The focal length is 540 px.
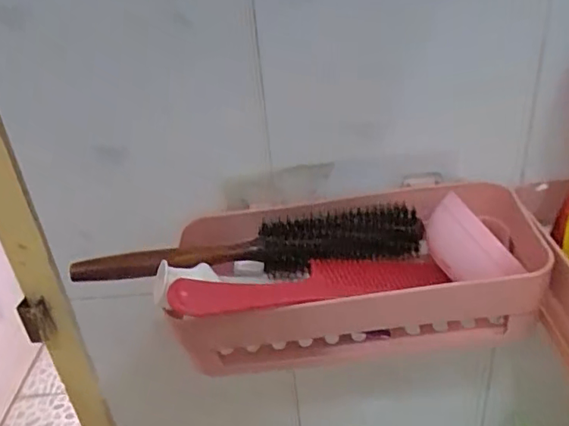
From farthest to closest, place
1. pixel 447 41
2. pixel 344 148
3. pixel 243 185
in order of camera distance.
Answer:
1. pixel 344 148
2. pixel 243 185
3. pixel 447 41

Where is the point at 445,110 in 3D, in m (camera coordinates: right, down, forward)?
(0.113, -0.072, 0.378)

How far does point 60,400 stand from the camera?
1729 mm

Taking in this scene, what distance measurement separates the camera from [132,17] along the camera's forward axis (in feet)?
1.320

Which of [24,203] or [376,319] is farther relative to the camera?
[24,203]

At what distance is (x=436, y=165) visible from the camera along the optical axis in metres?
0.461

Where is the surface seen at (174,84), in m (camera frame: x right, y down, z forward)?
(-0.086, -0.101, 0.422)

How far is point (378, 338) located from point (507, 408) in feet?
0.806

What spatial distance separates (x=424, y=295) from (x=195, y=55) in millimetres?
238

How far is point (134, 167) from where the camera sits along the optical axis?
0.452 m

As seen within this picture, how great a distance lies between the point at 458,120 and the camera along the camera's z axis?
1.307 feet

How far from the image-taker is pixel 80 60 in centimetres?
41.8

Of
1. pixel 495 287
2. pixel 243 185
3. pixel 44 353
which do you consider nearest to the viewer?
pixel 495 287

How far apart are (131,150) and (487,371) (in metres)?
0.394

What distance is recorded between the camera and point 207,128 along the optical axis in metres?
0.452

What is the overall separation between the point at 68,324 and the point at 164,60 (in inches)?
10.77

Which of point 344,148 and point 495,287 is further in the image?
point 344,148

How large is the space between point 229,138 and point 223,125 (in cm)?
1.4

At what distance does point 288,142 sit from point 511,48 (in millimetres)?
278

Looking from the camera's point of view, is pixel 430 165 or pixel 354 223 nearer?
pixel 354 223

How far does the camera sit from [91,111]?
439 millimetres

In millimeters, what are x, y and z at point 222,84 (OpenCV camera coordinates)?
(-48, -99, 414)

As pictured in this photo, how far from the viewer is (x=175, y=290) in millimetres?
335
